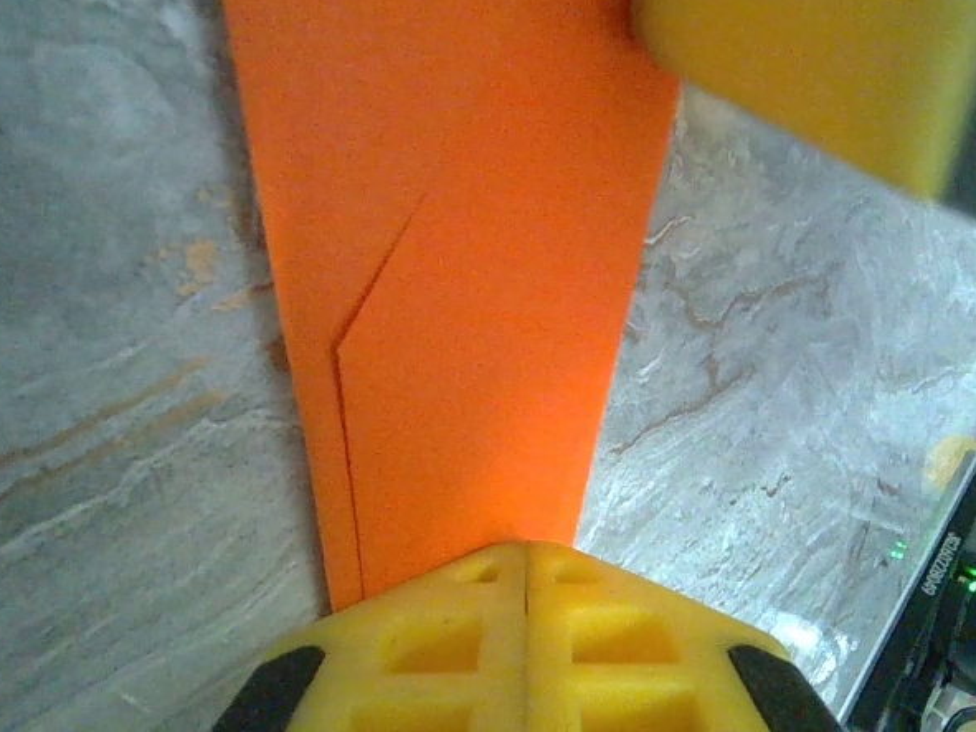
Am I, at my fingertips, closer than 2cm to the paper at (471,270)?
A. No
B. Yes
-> A. No
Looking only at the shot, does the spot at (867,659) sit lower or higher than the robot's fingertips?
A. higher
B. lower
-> B. lower
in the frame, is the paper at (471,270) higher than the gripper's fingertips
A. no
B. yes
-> B. yes
